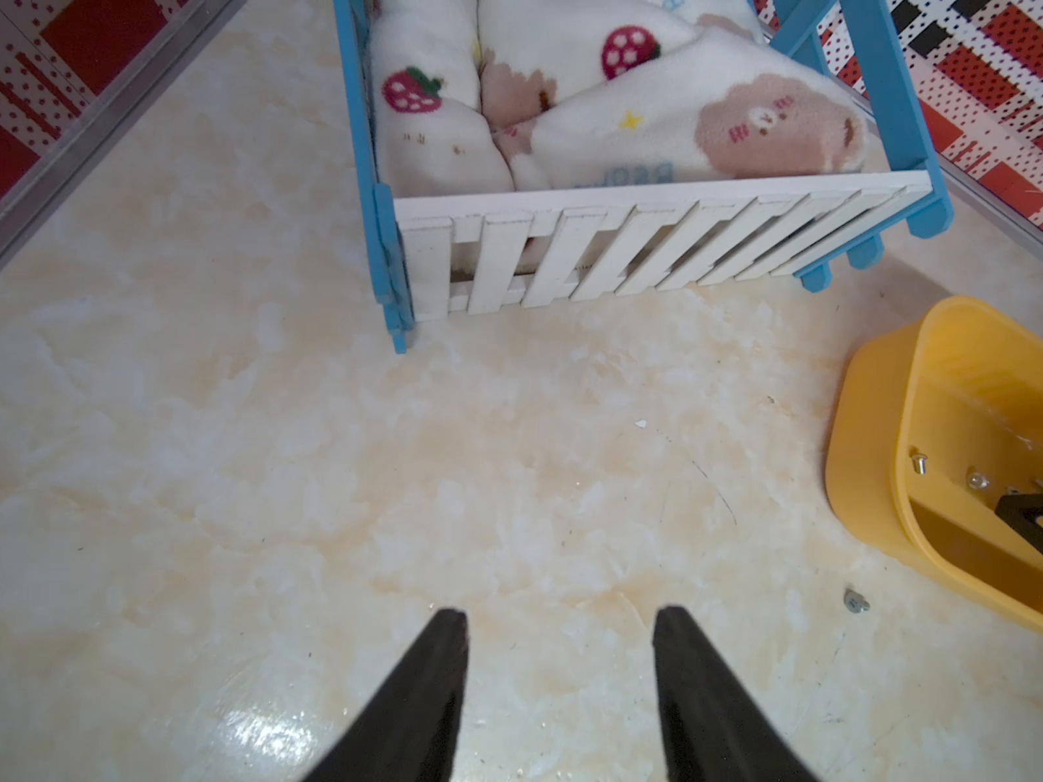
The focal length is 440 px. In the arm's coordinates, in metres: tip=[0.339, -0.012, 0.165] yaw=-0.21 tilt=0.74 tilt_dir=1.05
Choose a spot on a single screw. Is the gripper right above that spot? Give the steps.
Single screw: at (856, 601)
Spot straight below the gripper: (480, 550)
Error right in the picture: about 0.252 m
Error up in the picture: about -0.038 m
Picture right, in the arm's axes = (cos(yaw), sin(yaw)) = (cos(-0.21), sin(-0.21)) = (0.978, -0.208)
Picture up, in the arm's axes = (-sin(yaw), cos(yaw)) = (0.208, 0.978)
Move = error right * picture right + error up * picture up = 0.252 * (0.978, -0.208) + (-0.038) * (0.208, 0.978) = (0.239, -0.090) m
New position = tip + move = (0.339, -0.012) + (0.239, -0.090) = (0.578, -0.102) m
Length of the move = sqrt(0.239^2 + (-0.090)^2) = 0.255 m
Lined up (within 0.02 m)? 0.255 >= 0.02, so no
